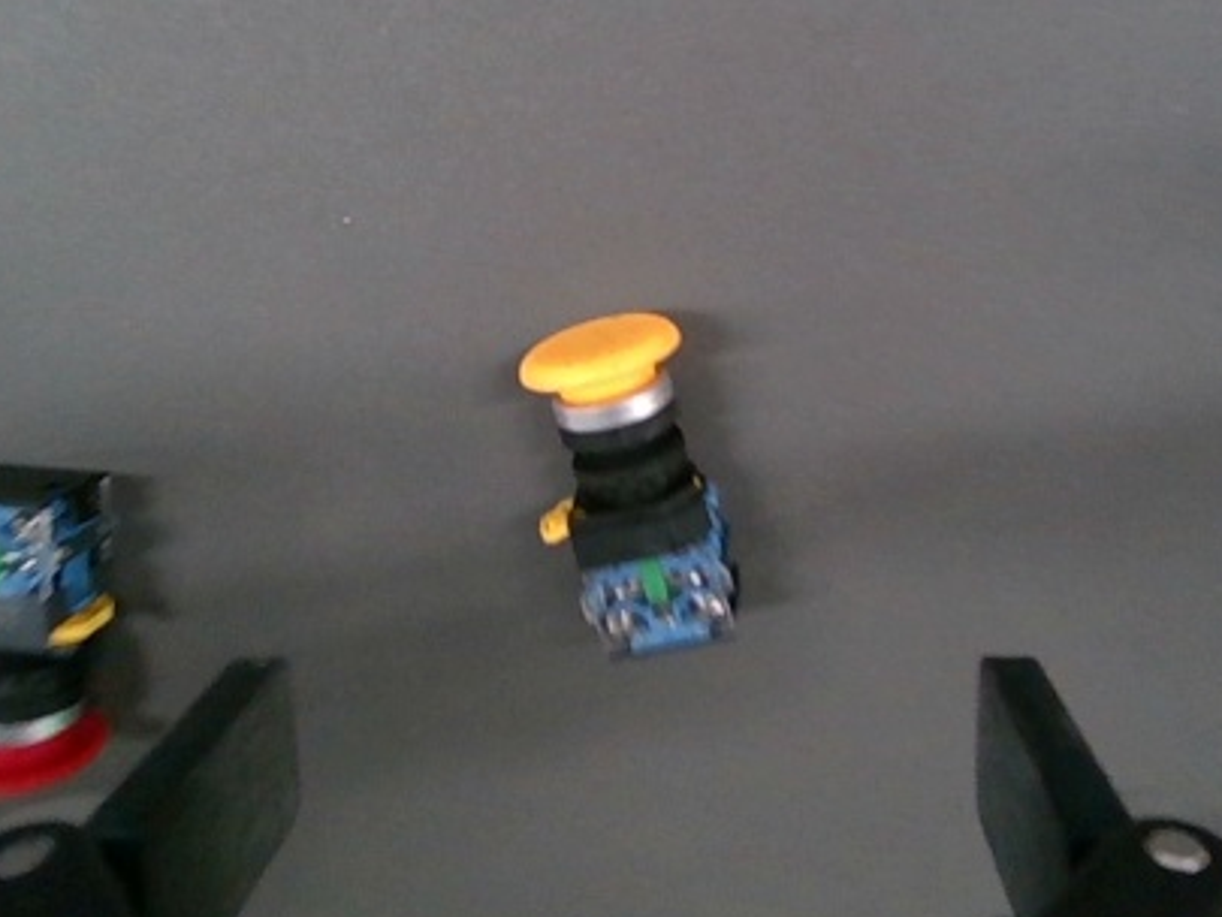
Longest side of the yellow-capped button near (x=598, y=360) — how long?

1.5in

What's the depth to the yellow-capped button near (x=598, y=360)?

10.7in

